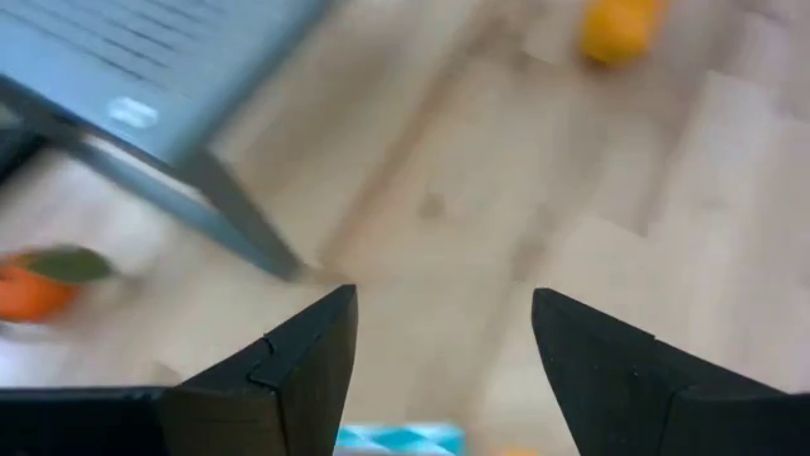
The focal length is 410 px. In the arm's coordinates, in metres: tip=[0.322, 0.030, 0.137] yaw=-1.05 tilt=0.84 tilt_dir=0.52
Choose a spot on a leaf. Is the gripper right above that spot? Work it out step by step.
Leaf: at (68, 264)
Going straight down, the gripper lands at: (427, 379)
Offset right in the image ~ -0.211 m
Offset up in the image ~ 0.061 m
Image right, in the arm's axes = (cos(yaw), sin(yaw)) = (cos(-1.05), sin(-1.05)) = (0.498, -0.867)
Image up, in the arm's axes = (-sin(yaw), cos(yaw)) = (0.867, 0.498)
Move = offset right * image right + offset up * image up = -0.211 * (0.498, -0.867) + 0.061 * (0.867, 0.498) = (-0.052, 0.213) m
Goal = tip + move = (0.322, 0.030) + (-0.052, 0.213) = (0.270, 0.243) m
Length of the move = sqrt((-0.052)**2 + 0.213**2) = 0.219 m
Lined up (within 0.02 m)? 0.219 >= 0.02, so no
